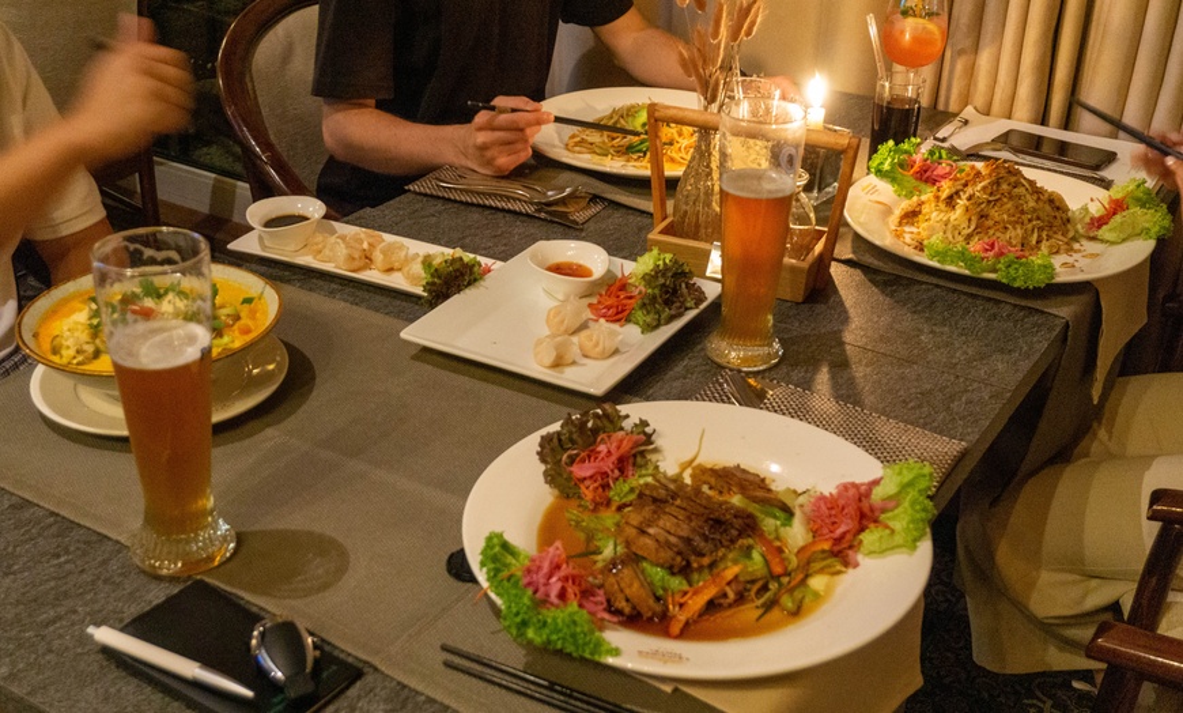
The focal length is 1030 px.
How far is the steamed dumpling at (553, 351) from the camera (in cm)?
133.1
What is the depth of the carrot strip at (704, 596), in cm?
93.0
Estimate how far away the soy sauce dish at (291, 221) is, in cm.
168.4
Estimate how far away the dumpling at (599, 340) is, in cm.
136.0
